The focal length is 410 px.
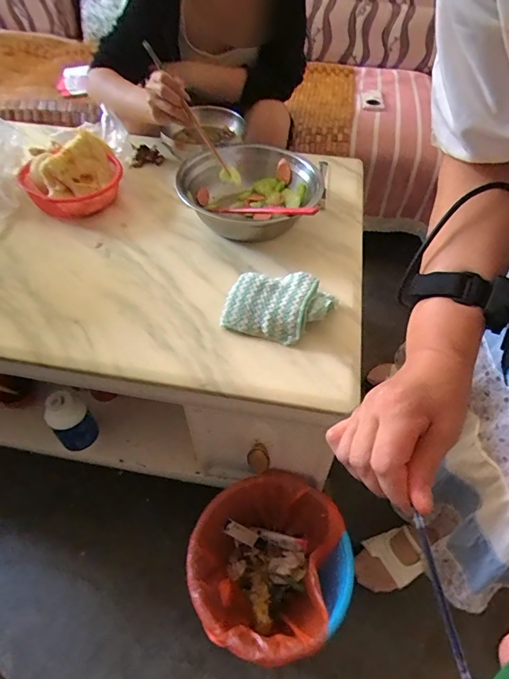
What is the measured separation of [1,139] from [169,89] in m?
0.31

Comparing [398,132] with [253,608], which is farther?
[398,132]

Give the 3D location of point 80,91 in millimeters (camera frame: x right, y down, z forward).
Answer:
(-546, -777, 1274)

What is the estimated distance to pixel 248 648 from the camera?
0.57 m

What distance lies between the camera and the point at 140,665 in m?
0.75

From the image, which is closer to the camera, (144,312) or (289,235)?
(144,312)

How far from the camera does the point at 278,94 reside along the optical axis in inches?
39.24

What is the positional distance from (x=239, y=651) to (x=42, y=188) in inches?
31.07

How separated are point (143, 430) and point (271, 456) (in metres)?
0.30

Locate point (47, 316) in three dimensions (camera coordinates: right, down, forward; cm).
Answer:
(-29.7, -3.3, 58.2)

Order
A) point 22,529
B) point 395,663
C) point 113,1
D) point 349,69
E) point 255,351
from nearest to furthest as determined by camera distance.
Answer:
point 255,351 < point 395,663 < point 22,529 < point 349,69 < point 113,1

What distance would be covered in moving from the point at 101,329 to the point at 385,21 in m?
1.67

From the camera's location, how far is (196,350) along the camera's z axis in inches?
21.64

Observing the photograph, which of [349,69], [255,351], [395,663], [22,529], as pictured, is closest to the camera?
[255,351]

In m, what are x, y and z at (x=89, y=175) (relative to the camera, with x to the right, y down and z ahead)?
(-0.299, -0.298, 0.737)

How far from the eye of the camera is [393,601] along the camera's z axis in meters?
0.81

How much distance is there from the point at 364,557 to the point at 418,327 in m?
0.69

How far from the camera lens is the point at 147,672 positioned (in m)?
0.74

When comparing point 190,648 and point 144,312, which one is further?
point 190,648

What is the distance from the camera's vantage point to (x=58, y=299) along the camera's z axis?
59.9cm

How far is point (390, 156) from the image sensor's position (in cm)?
123.1

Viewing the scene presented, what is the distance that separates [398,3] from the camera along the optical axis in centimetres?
149.2

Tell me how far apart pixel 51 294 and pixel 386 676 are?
35.09 inches
